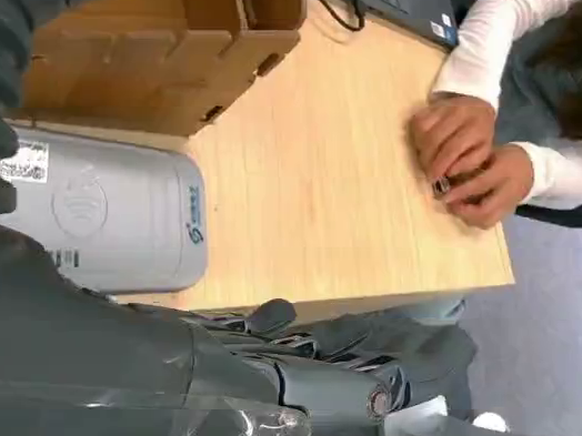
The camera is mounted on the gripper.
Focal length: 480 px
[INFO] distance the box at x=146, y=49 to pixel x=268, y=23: 7.9 centimetres.
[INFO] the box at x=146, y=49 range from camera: 23.7 centimetres.
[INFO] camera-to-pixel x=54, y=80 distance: 24.9 centimetres.
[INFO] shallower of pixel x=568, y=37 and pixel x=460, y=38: Pixel x=460, y=38.
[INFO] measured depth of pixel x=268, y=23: 28.3 centimetres.
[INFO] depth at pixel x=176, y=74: 26.6 centimetres.
